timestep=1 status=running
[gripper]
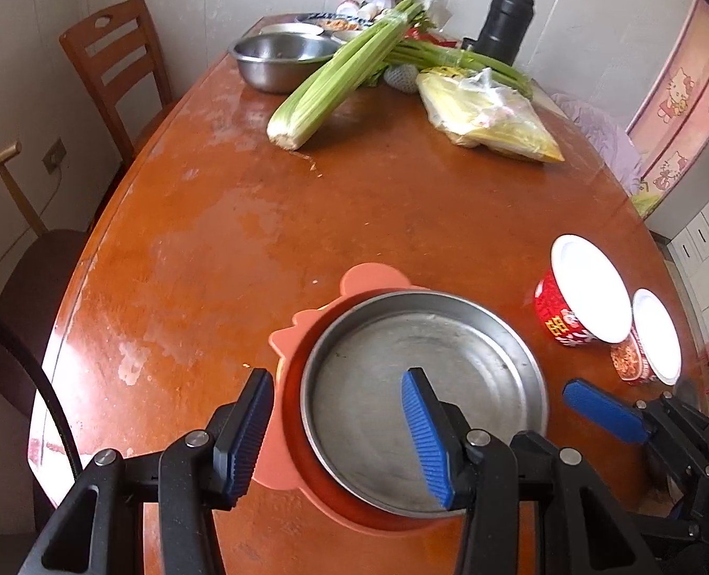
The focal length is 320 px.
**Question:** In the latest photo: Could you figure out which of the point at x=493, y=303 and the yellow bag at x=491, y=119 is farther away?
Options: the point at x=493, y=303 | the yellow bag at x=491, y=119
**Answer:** the yellow bag at x=491, y=119

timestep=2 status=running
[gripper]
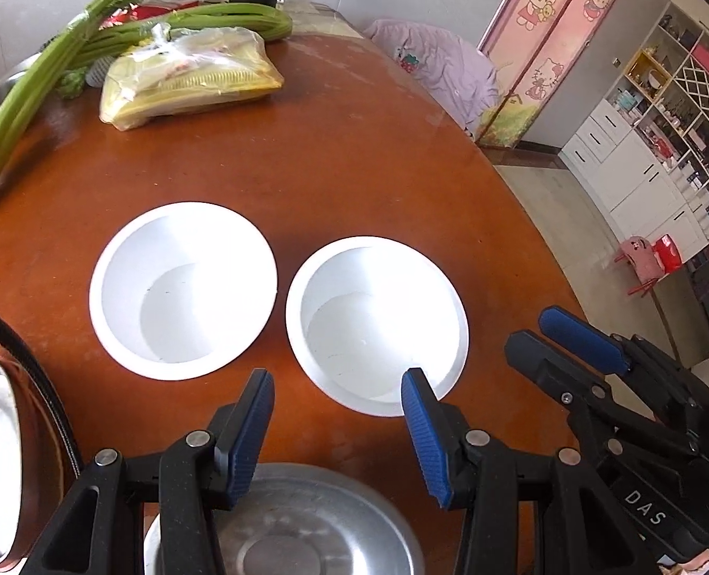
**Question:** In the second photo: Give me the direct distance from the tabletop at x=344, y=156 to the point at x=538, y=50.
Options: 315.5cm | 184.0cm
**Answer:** 184.0cm

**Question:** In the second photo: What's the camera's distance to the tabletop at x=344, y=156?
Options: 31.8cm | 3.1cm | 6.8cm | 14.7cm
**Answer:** 31.8cm

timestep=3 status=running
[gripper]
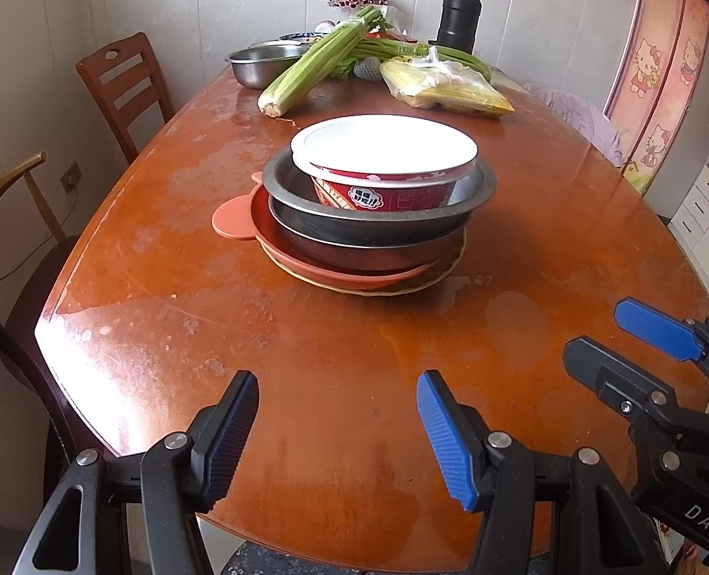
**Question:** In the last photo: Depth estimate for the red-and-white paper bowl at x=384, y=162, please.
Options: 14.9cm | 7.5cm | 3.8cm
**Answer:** 14.9cm

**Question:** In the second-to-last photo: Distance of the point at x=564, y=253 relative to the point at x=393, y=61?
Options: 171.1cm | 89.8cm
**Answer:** 171.1cm

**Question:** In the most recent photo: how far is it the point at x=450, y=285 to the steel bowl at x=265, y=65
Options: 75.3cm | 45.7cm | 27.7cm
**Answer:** 45.7cm

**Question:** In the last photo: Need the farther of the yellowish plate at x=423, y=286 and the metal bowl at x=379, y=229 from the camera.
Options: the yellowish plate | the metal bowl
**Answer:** the yellowish plate

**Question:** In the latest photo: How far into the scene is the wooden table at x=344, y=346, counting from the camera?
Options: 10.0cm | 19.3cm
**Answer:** 19.3cm

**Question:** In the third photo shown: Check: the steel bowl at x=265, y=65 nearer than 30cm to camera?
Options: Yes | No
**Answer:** No

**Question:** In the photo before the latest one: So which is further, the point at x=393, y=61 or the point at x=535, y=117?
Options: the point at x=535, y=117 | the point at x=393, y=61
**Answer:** the point at x=535, y=117

